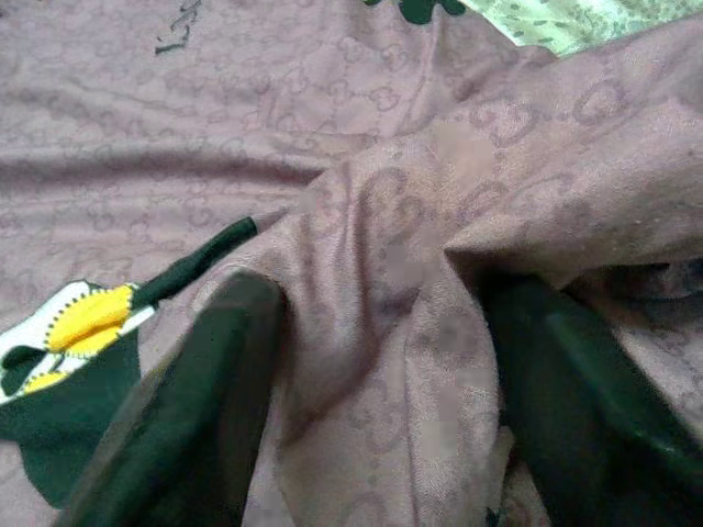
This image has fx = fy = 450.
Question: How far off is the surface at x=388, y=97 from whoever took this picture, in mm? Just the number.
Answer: 195

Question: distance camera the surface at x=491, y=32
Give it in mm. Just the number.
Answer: 221

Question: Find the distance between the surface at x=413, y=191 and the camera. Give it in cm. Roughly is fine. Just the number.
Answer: 10

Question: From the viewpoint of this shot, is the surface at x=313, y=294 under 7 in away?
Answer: Yes

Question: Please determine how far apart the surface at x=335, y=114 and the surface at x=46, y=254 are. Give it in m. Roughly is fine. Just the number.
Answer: 0.13

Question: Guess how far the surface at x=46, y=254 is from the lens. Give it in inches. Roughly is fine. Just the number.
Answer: 7

